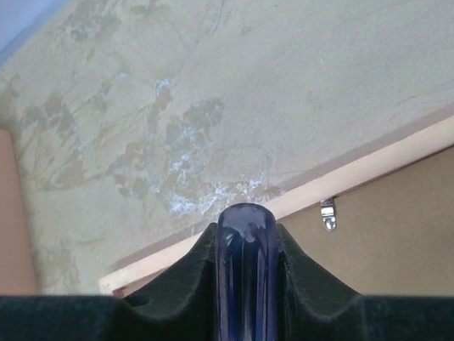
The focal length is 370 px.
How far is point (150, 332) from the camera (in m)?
0.046
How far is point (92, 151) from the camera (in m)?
0.348
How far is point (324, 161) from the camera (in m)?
0.250
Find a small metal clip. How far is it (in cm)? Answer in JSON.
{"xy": [325, 204], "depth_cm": 24.0}
